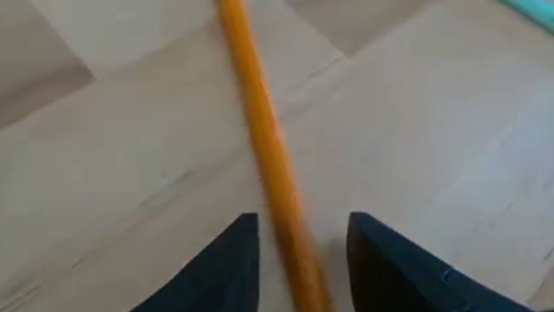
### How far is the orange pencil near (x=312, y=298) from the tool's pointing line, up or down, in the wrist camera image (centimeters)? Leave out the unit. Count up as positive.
-1.2

